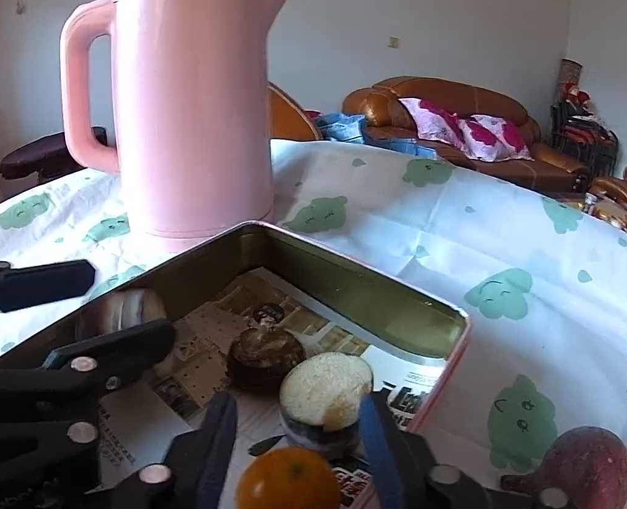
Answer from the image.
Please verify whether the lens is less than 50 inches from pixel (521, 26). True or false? False
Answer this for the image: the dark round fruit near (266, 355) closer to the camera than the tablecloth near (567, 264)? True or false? True
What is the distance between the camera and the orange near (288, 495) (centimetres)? Approx. 9.3 centimetres
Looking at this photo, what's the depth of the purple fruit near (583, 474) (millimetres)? Approx. 97 millimetres
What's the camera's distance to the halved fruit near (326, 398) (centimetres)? Approx. 13.1 centimetres
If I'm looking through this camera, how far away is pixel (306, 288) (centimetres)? Approx. 23.7 centimetres
